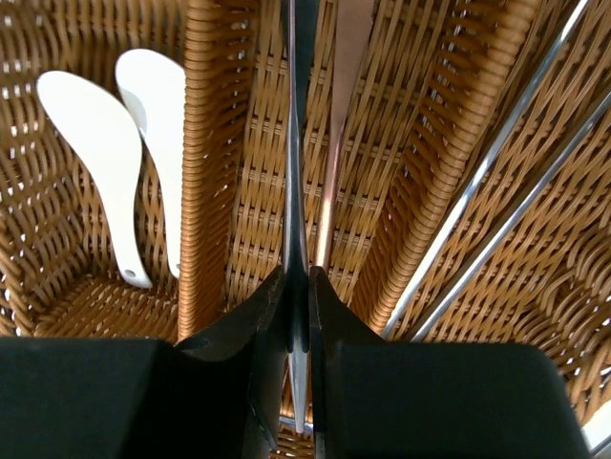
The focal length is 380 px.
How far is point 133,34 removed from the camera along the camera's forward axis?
6.48 inches

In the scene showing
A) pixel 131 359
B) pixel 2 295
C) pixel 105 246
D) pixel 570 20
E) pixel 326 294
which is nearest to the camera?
pixel 131 359

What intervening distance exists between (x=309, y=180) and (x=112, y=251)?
137 mm

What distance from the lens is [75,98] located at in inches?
6.17

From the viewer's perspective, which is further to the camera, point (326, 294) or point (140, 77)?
point (140, 77)

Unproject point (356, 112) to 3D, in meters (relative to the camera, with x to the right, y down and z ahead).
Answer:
(0.019, -0.052, 0.170)

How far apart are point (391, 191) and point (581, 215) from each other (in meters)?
0.090

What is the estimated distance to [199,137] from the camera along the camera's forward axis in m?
0.130

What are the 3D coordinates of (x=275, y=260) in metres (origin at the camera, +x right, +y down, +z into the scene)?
(-0.022, 0.020, 0.219)

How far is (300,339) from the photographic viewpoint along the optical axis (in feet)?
0.419

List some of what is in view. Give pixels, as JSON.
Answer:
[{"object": "slim silver knife", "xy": [297, 172]}]

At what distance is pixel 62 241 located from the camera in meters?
0.214

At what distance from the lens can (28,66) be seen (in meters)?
0.160

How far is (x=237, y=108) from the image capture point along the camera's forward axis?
15.9cm

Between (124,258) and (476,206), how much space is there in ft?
0.645

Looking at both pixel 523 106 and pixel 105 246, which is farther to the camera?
pixel 105 246

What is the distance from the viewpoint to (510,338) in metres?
0.216

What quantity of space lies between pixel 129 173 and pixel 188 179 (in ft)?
0.232
